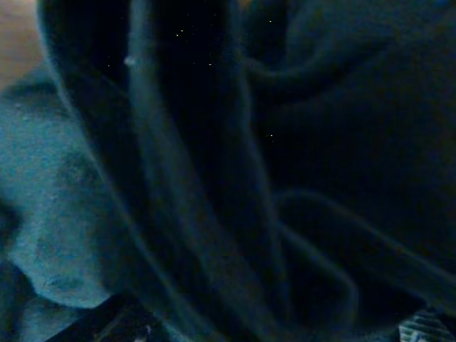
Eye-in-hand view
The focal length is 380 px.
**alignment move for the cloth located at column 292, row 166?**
Right by 0 centimetres, up by 4 centimetres

